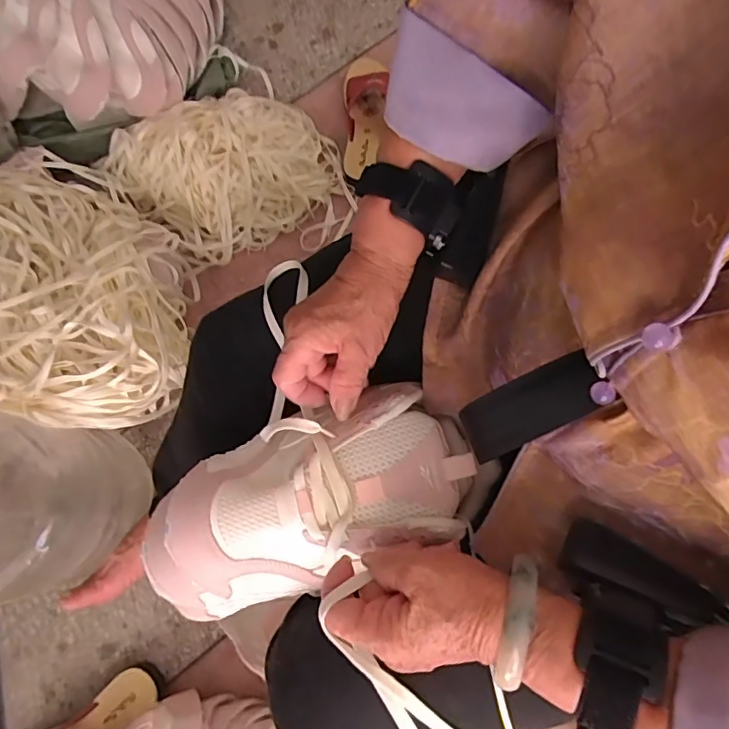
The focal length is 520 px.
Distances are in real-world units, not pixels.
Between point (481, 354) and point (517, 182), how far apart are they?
0.385ft

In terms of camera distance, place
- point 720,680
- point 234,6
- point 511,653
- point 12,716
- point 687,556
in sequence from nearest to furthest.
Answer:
1. point 720,680
2. point 511,653
3. point 687,556
4. point 12,716
5. point 234,6

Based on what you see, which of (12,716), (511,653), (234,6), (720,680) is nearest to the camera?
(720,680)

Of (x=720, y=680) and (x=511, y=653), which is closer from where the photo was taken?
(x=720, y=680)

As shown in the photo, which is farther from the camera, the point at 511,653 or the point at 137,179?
the point at 137,179

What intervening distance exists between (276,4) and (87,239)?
23.91 inches

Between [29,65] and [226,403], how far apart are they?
0.55 metres

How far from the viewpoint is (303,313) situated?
334 millimetres

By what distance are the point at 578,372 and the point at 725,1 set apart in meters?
0.15

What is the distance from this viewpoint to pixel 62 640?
70.7 cm

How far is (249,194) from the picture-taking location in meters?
0.78

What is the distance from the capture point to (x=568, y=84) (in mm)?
215

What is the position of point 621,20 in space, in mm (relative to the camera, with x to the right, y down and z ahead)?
(93, -125, 189)

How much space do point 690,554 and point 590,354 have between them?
14.9 centimetres

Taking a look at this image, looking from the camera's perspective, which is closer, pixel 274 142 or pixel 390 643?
pixel 390 643

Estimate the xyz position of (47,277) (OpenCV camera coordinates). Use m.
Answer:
(-0.399, -0.110, 0.638)

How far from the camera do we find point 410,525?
1.101 ft

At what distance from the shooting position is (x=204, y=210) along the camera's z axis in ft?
2.55

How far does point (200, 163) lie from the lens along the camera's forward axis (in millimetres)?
779

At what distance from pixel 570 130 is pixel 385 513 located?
0.24m

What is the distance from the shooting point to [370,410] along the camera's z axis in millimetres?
361

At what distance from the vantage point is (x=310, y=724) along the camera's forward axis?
0.34m

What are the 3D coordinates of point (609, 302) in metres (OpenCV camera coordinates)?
(0.098, -0.025, 0.210)
